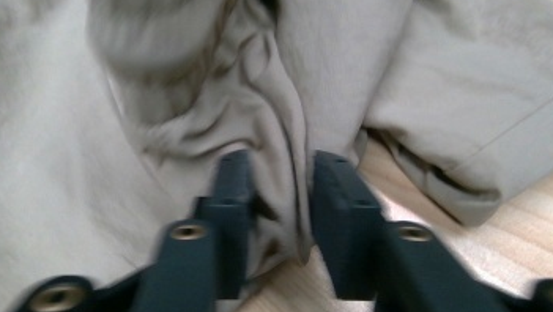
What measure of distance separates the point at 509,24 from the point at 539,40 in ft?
0.046

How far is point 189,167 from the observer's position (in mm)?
130

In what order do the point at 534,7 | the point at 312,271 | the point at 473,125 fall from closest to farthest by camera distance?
the point at 312,271 → the point at 473,125 → the point at 534,7

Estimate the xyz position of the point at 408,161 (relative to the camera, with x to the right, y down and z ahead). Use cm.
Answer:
(5.0, 0.2, 13.4)

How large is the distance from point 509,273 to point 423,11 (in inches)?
4.80

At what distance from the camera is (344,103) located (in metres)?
0.131

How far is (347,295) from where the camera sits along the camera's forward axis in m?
0.079

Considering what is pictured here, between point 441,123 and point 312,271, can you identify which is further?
point 441,123

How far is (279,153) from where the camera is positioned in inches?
4.44

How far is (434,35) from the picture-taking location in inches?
6.59

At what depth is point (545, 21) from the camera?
0.158 meters

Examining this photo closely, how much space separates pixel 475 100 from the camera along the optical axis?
0.456 ft

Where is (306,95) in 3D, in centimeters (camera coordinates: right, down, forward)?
(1.1, -2.3, 13.1)

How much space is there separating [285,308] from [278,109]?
0.070 metres

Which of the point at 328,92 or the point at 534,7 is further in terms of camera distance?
the point at 534,7

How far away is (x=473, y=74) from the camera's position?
0.488 ft

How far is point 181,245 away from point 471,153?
10.0 cm

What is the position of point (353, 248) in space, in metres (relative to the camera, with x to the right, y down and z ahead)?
(0.017, 0.021, 0.077)

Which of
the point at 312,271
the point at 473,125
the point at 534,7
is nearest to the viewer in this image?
the point at 312,271

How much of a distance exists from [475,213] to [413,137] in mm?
32

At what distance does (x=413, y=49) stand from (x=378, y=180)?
2.68 inches

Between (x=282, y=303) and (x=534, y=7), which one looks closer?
(x=282, y=303)

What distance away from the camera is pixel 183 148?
0.129 m
